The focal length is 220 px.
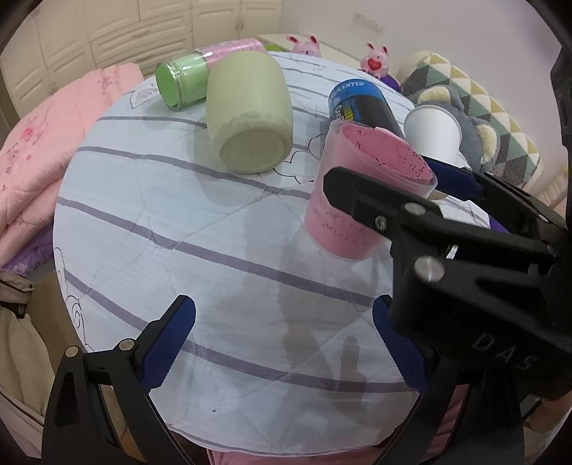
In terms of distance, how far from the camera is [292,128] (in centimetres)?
15.0

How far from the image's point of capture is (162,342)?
71 mm

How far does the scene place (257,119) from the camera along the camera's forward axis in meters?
0.130

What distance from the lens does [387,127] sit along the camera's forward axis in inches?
5.42

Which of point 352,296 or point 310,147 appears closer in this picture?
point 352,296

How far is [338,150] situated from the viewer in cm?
9.3

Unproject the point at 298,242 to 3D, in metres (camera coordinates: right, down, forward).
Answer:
(0.008, 0.007, 0.151)

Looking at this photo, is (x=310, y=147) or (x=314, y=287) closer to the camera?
(x=314, y=287)

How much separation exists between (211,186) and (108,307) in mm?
117

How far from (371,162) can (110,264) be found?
16.9 cm

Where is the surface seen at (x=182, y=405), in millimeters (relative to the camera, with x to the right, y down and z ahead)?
(-58, 98, 89)

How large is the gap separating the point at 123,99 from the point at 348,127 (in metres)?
0.317

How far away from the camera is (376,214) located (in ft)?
0.225

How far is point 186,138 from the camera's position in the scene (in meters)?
0.185

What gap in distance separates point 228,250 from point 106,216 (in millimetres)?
109

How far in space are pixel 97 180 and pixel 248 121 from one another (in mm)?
156

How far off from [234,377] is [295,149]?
18.5cm

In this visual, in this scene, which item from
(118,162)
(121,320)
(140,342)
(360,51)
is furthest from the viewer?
(360,51)

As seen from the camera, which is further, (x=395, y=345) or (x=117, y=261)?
(x=117, y=261)

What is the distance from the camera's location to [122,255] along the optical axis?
0.126 m

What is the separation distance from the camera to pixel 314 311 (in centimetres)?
12.9

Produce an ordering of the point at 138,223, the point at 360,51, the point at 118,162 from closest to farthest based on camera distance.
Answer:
the point at 138,223
the point at 118,162
the point at 360,51

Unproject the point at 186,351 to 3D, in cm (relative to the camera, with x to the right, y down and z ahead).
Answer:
(-5.6, 6.7, 10.5)
